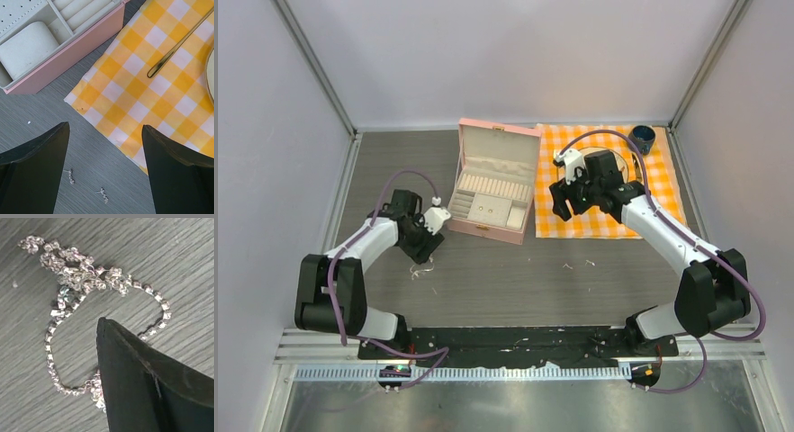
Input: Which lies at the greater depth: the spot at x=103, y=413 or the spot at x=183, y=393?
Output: The spot at x=103, y=413
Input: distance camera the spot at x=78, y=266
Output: 14.8 centimeters
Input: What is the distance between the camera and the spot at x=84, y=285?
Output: 15.2 centimeters
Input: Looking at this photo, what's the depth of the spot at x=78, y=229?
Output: 13.8 centimeters
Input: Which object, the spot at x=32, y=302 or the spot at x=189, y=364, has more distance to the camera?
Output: The spot at x=189, y=364
